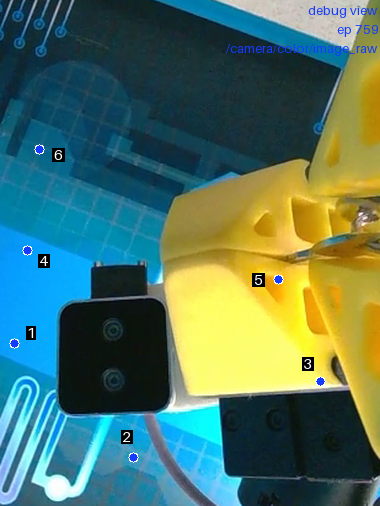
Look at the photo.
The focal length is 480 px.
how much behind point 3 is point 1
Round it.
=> 65 cm
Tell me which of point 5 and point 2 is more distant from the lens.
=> point 2
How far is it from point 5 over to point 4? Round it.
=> 70 cm
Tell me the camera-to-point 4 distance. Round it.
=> 74 cm
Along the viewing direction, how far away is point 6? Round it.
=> 74 cm
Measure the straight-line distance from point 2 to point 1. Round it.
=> 26 cm
